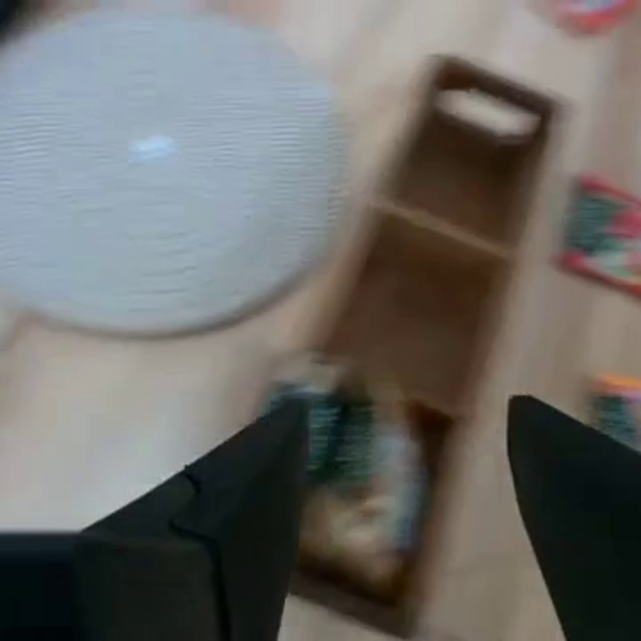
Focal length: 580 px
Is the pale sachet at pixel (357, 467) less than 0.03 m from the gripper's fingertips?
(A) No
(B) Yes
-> A
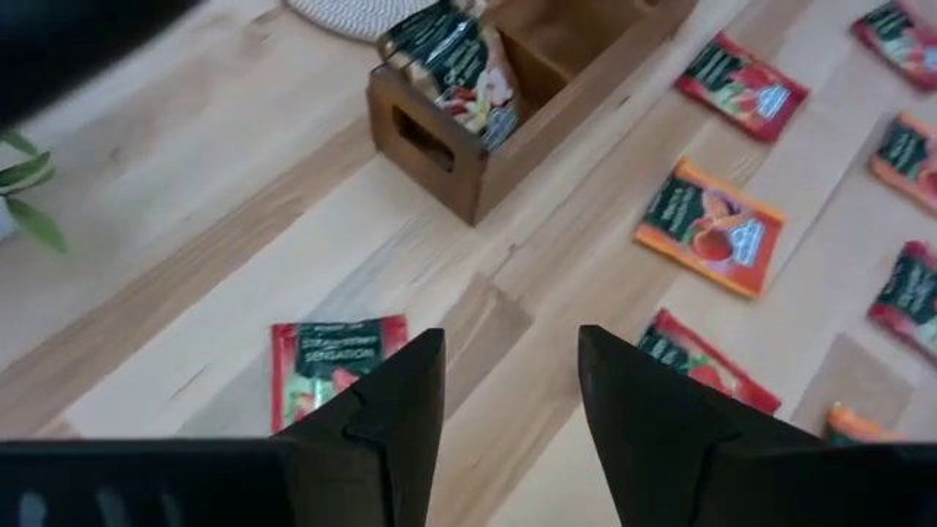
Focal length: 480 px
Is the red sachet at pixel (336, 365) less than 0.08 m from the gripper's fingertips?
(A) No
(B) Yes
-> A
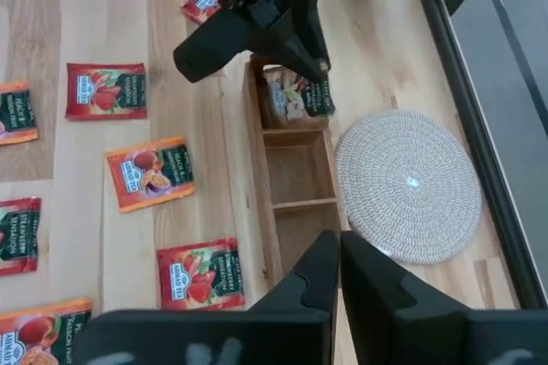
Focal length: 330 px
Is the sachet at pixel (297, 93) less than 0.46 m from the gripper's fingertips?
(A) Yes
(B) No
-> A
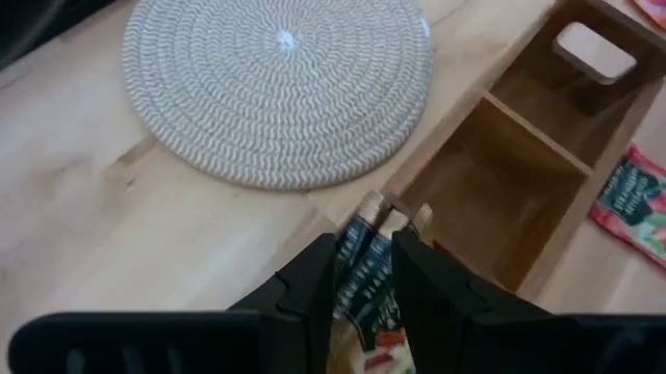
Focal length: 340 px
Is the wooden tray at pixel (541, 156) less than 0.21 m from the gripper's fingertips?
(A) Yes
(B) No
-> A
